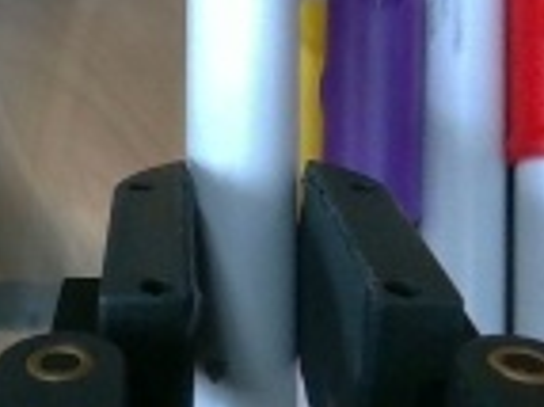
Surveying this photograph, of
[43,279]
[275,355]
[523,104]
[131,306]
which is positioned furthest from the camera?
[43,279]

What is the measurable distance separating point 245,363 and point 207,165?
0.085ft

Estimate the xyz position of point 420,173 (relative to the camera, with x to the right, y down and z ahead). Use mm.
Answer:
(25, -5, 147)

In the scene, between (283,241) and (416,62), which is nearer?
(283,241)

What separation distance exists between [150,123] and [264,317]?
0.100 m

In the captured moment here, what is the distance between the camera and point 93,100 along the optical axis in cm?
19.6

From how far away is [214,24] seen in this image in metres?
0.111

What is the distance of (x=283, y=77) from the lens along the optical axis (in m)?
0.112

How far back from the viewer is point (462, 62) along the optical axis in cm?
14.6

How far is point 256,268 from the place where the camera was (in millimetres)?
101

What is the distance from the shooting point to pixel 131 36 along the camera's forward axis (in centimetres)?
19.4

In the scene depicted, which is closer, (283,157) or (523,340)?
(523,340)

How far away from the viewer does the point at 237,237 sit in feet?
0.335

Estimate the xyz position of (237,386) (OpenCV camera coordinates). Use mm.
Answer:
(-4, 21, 97)

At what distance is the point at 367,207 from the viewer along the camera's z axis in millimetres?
95

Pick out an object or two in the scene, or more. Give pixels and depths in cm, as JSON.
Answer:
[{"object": "orange marker", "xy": [241, 32], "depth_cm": 11.0}]

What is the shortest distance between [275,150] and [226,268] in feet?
0.057

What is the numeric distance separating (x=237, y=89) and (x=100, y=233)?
3.68 inches
